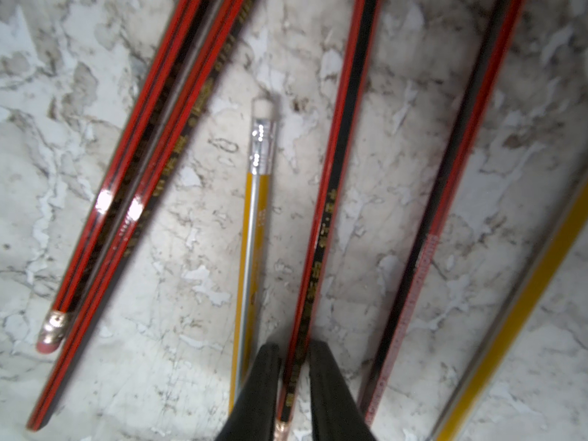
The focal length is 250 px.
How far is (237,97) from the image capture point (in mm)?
73

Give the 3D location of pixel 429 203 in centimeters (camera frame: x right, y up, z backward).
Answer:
(4.3, 0.5, -8.0)

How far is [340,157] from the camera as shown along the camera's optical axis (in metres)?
0.075

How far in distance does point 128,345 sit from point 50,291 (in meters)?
0.033

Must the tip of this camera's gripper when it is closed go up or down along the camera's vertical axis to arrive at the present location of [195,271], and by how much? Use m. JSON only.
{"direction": "up", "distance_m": 0.033}

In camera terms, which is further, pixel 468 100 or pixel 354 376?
pixel 354 376

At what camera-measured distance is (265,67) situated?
0.071m

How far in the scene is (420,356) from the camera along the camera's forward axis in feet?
0.330

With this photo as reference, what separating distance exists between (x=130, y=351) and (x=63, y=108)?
83 mm

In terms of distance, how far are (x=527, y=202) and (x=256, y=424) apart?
0.344 ft

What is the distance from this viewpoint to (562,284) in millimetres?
94

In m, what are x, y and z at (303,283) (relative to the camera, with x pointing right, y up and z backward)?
(0.003, -0.021, -0.088)

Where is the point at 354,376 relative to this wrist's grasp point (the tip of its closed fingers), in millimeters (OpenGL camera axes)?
(27, -9, -7)

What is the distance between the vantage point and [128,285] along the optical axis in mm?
88

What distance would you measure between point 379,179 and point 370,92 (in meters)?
0.025

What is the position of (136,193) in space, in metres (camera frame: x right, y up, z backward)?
(-0.047, 0.008, -0.073)

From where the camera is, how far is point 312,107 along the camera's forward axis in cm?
7.4

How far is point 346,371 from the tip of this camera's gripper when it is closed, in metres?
0.025

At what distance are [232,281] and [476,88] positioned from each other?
9.3 centimetres

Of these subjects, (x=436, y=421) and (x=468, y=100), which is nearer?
(x=468, y=100)

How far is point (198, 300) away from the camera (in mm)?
90

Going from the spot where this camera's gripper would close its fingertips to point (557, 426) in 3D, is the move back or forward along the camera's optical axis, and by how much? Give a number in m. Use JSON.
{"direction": "forward", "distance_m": 0.018}

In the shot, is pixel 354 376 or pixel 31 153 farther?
pixel 354 376

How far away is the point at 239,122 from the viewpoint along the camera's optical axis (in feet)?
0.246
